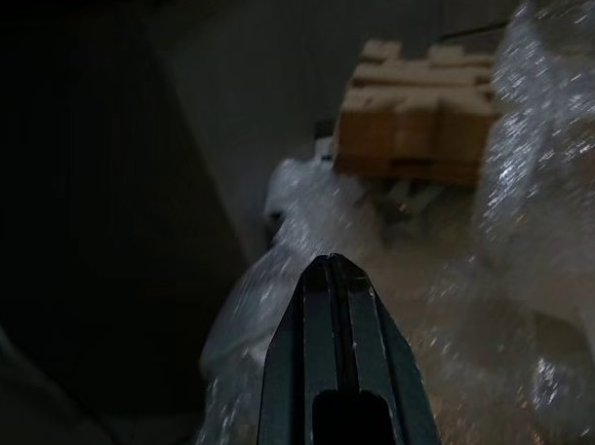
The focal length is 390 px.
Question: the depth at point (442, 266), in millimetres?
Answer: About 375 mm.

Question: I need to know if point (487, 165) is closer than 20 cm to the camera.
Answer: No.

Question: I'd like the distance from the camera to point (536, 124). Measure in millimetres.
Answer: I'd estimate 327 mm.

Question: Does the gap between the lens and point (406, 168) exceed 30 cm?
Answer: Yes.

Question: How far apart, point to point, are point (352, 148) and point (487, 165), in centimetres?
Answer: About 12.7 cm apart.

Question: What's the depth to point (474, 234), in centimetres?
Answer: That's 30.9 cm.

